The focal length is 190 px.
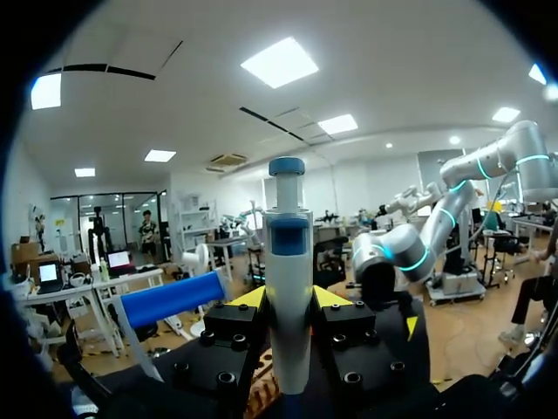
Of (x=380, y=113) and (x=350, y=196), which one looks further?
(x=350, y=196)

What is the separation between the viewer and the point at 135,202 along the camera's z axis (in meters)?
4.218

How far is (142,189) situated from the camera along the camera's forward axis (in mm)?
4395

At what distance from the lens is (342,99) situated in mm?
2124

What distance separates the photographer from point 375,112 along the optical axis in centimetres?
240.6

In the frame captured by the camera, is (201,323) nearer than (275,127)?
Yes

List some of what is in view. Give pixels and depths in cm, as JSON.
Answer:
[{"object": "pipette", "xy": [288, 289], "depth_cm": 8.4}]

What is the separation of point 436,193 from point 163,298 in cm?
185.0

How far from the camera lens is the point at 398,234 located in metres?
0.427

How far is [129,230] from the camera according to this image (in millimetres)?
3974

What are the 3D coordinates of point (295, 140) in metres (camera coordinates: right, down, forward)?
(0.150, -1.618, 3.627)

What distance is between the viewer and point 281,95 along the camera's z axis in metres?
1.992

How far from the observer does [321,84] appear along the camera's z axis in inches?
70.22

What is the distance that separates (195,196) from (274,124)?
300.4 centimetres

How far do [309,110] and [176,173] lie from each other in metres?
3.863

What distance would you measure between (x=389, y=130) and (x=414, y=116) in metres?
0.716

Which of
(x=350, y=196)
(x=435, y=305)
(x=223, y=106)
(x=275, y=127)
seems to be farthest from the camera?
(x=350, y=196)

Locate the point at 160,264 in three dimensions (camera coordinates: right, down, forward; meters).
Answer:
(-3.896, 1.392, 4.591)
